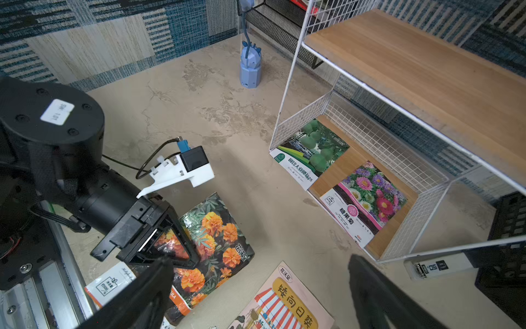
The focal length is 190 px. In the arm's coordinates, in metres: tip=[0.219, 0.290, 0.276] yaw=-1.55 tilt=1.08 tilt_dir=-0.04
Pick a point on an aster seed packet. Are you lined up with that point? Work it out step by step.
Aster seed packet: pixel (364, 201)
Where the gripper would land if lowered straight down: (239, 291)
Gap right in the picture: about 0.258 m
Gap up in the picture: about 0.159 m
Picture right, in the arm's axes = (cos(yaw), sin(yaw)) = (cos(-1.55), sin(-1.55)) = (0.021, -1.000)
Picture up, in the arm's axes = (-sin(yaw), cos(yaw)) = (1.000, 0.021)
Move = gap right * picture right + gap up * picture up = 0.258 * (0.021, -1.000) + 0.159 * (1.000, 0.021) = (0.164, -0.255) m
Goal = tip + move = (0.219, 0.290) + (0.164, -0.255) = (0.383, 0.035) m
Length of the move = sqrt(0.164^2 + (-0.255)^2) = 0.303 m
Lined up (within 0.02 m)? 0.303 >= 0.02, so no
